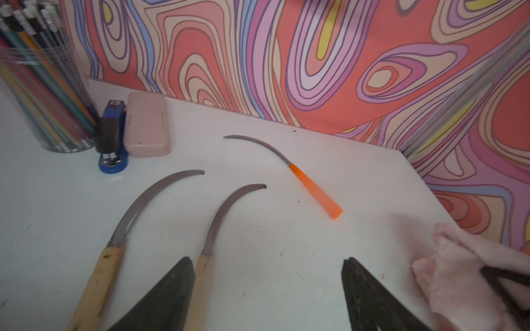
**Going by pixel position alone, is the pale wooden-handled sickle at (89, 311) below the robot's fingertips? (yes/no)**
yes

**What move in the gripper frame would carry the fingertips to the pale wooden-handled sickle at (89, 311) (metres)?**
left: 0.173 m / down: 0.115 m / forward: 0.038 m

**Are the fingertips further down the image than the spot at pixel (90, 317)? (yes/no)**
no

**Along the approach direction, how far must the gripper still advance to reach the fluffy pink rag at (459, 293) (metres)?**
0.091 m

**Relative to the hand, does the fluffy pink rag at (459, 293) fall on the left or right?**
right

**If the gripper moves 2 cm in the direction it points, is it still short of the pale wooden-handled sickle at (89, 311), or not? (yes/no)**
yes

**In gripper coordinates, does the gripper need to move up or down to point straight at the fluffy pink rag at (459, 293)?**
down

